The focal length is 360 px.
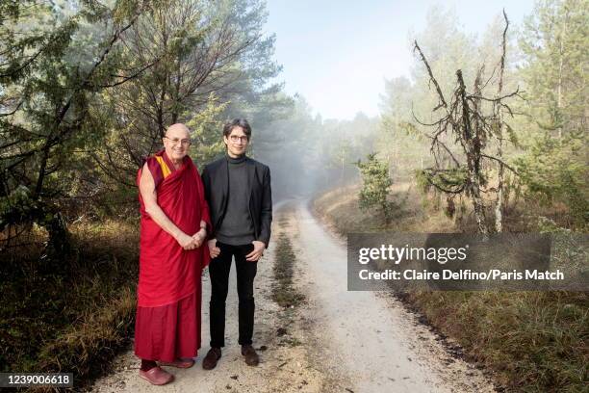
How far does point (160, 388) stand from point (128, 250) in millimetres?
3504

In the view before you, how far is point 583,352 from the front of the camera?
126 inches

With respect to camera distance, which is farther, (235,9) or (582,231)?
(235,9)

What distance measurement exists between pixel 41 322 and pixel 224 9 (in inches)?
597

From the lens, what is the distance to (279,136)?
125 ft

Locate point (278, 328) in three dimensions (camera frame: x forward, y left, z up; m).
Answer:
(4.41, 0.20, -1.64)

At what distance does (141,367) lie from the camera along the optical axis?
323 cm

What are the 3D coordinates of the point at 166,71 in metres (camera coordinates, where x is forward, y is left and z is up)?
(5.60, 2.02, 1.96)

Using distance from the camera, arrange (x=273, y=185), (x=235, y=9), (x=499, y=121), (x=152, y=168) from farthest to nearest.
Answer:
(x=273, y=185)
(x=235, y=9)
(x=499, y=121)
(x=152, y=168)

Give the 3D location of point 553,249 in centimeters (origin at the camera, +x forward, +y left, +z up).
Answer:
(495, -360, -74)

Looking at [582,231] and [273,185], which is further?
[273,185]

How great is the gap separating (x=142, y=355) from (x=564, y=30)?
16.1 metres

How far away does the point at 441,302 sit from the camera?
4.96 meters

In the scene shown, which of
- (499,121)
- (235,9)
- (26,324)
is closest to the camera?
(26,324)

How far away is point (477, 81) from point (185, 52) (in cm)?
460

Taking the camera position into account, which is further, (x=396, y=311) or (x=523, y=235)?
(x=523, y=235)

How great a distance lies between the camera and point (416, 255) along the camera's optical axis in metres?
7.16

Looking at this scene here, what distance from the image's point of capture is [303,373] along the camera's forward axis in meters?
3.39

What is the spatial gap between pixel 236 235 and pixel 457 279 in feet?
12.4

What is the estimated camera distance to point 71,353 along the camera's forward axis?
130 inches

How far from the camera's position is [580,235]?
16.1ft

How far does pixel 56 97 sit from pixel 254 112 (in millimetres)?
24513

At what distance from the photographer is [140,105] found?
6.74m
